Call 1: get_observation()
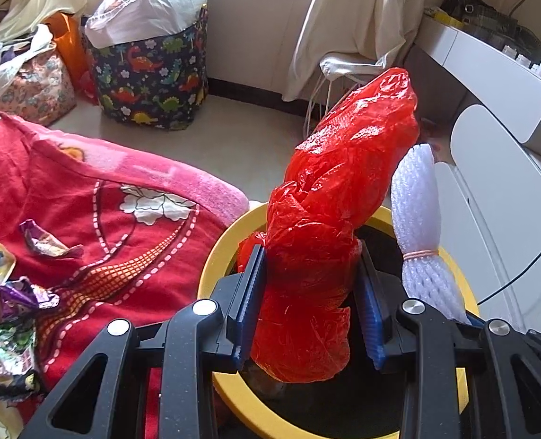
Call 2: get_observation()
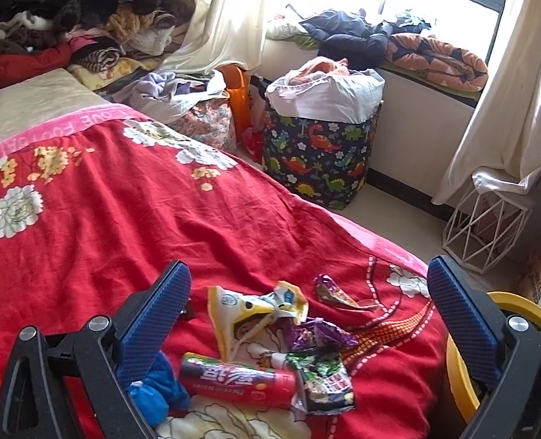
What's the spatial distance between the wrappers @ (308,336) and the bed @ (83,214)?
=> 31.1 centimetres
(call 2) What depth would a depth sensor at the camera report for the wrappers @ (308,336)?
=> 26.8 centimetres
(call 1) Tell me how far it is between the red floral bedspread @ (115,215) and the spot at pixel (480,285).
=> 62.1 centimetres
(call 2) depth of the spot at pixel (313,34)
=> 136.6 centimetres
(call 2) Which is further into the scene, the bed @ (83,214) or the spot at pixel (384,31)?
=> the spot at pixel (384,31)
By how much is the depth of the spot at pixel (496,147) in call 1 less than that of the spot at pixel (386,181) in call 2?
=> 103.7 centimetres
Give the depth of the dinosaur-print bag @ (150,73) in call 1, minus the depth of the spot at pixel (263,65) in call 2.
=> -68.1 centimetres
